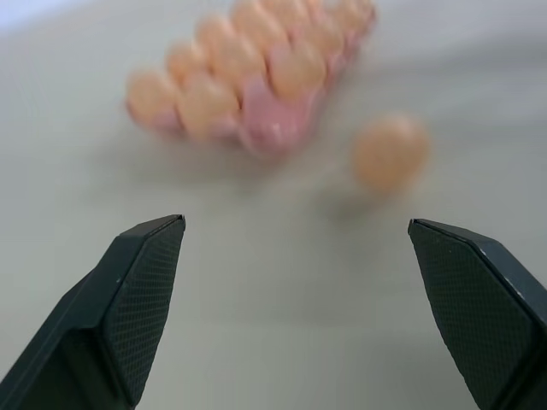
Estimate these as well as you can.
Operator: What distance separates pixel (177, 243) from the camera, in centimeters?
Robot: 9.6
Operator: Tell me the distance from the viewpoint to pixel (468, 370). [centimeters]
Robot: 7.2
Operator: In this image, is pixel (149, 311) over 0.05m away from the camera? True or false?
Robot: True
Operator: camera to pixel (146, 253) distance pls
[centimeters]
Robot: 7.3
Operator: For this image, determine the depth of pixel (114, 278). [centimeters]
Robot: 6.3
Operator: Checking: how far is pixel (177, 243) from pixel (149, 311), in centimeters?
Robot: 2.6
